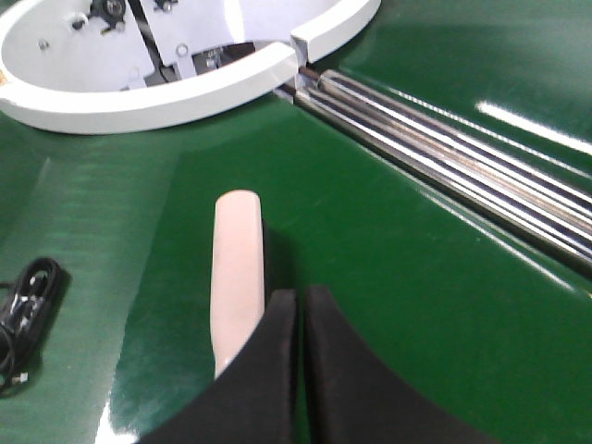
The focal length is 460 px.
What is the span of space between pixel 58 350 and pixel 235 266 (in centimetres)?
16.8

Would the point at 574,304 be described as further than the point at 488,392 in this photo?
Yes

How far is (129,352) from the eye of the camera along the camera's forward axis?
1.194ft

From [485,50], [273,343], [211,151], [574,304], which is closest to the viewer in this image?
[273,343]

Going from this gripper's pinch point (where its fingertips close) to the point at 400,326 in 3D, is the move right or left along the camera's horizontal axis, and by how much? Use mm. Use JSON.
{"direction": "right", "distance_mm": 78}

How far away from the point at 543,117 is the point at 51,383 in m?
0.527

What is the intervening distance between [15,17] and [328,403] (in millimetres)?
899

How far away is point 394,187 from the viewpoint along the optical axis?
0.449m

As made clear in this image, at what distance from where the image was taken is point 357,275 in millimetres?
386

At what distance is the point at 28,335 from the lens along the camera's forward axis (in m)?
0.372

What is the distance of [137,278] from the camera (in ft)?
1.352

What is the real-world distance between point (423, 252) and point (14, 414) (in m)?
0.341

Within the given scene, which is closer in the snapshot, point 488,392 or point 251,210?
point 488,392

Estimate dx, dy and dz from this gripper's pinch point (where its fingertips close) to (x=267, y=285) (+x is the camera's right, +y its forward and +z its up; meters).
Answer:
(-0.026, 0.265, -0.036)

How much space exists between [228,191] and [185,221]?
0.054 m

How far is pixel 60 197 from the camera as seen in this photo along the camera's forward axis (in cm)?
49.7

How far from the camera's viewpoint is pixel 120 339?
37.3 cm

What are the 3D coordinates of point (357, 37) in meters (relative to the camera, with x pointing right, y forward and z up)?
(0.086, 0.668, 0.246)

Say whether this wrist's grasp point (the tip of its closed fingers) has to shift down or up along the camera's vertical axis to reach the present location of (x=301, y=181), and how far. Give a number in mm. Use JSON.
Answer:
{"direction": "up", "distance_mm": 56}

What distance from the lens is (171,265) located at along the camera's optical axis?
0.418m

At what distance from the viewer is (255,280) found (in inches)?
12.99

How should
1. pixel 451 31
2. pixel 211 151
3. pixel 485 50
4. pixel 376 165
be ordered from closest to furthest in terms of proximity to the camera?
pixel 376 165 < pixel 211 151 < pixel 485 50 < pixel 451 31

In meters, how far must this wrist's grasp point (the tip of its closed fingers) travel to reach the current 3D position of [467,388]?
0.244

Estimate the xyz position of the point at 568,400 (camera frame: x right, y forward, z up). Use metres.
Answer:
(0.176, 0.301, -0.126)

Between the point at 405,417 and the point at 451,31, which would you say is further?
the point at 451,31

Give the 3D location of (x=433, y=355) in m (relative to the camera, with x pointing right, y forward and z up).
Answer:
(0.097, 0.332, -0.108)

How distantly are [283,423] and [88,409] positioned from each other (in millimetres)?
334
